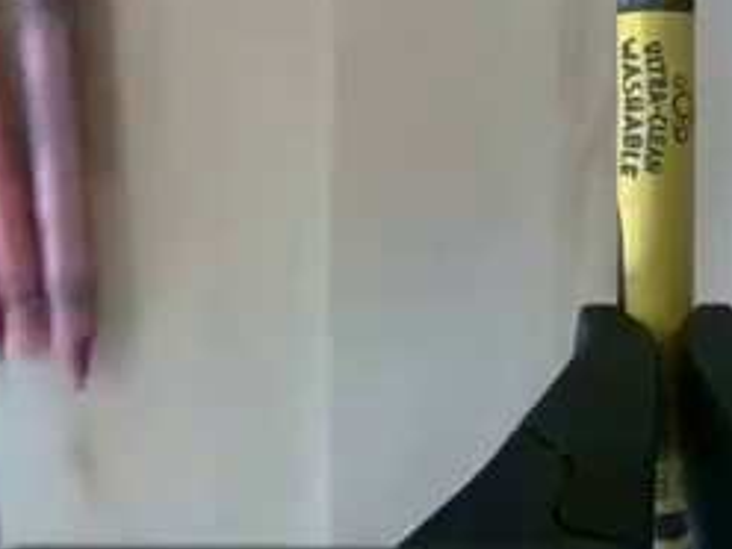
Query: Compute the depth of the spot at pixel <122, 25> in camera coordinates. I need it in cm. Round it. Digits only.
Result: 20
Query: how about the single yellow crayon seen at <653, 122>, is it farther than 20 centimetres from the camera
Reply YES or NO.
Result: NO
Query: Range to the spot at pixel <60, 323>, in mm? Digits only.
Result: 218
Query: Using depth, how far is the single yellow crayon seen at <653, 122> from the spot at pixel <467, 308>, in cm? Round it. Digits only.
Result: 11
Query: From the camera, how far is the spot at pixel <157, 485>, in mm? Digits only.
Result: 229
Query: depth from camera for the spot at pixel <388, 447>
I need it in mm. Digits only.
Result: 217
